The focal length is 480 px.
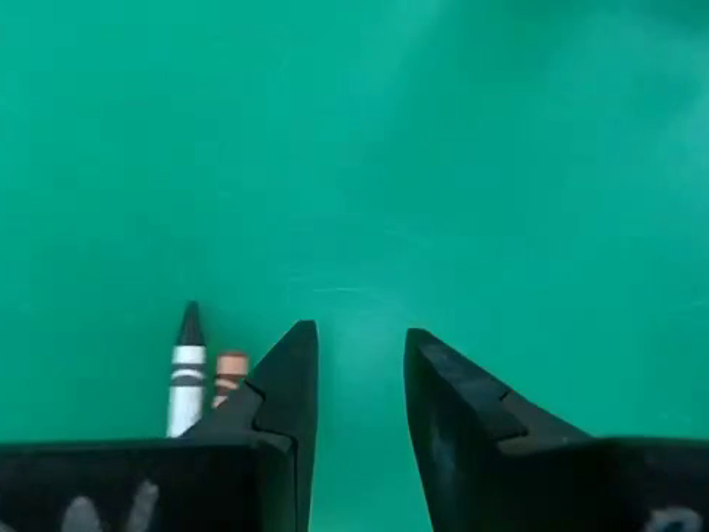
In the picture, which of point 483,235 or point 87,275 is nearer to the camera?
point 87,275

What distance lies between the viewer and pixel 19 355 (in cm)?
12.7

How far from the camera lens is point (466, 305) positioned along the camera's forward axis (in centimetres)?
17.1

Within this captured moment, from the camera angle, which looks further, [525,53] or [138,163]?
[525,53]

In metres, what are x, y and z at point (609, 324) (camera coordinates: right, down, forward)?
(0.095, 0.022, 0.186)

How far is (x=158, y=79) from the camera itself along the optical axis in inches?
6.24

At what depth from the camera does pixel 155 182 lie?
0.492 ft

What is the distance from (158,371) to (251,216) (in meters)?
0.06

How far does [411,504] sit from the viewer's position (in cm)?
15.0

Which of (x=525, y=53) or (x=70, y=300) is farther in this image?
(x=525, y=53)

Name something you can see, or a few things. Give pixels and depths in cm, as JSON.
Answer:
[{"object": "grey crayon", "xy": [188, 368], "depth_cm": 13.2}]

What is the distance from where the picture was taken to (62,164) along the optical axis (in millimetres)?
142

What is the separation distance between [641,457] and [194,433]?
48mm

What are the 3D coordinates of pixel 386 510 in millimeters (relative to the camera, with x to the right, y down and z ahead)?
(9, 75, 146)

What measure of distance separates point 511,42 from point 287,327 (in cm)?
15.0

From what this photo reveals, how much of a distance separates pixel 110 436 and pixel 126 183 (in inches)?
3.02

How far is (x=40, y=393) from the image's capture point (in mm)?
126

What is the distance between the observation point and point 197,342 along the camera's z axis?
13.6cm
